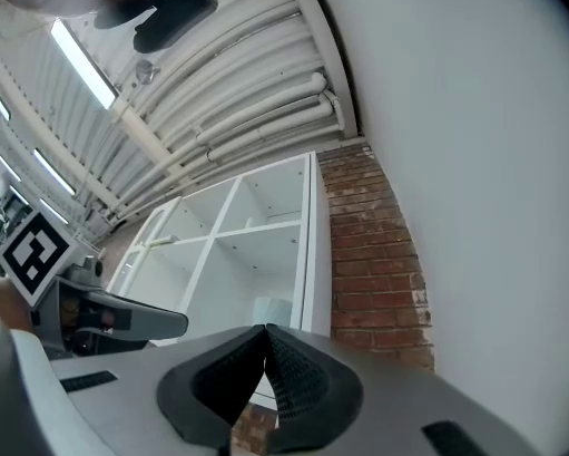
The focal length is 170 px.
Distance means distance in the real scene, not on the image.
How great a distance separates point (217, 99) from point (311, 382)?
169.2cm

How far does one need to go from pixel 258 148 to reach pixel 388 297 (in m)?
1.174

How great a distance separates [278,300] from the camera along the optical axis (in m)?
0.258

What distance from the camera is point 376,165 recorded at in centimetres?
83.1

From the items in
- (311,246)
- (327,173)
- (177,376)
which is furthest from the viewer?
(327,173)

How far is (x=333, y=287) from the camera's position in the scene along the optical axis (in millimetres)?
522

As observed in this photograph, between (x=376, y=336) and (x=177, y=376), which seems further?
(x=376, y=336)

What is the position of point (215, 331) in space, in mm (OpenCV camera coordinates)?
(-176, 270, 370)

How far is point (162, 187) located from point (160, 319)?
1.846 meters

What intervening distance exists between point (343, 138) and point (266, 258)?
1142mm

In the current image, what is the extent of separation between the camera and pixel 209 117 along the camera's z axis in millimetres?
1286

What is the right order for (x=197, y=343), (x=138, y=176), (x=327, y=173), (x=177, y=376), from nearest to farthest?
(x=177, y=376), (x=197, y=343), (x=327, y=173), (x=138, y=176)

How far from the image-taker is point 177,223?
71.7cm

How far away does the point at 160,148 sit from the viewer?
1456 mm

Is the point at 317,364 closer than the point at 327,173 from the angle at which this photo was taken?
Yes

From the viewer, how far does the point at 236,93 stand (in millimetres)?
1137

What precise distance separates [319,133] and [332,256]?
0.839 meters

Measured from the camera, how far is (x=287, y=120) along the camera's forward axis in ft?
3.158

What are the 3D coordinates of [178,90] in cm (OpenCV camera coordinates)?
(-89.2, -122.9, 108.9)

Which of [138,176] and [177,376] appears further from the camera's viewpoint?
[138,176]

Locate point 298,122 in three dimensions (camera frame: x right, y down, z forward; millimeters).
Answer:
(98, -652, 955)

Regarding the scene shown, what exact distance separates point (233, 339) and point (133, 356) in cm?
4.9

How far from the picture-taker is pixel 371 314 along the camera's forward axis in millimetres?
426
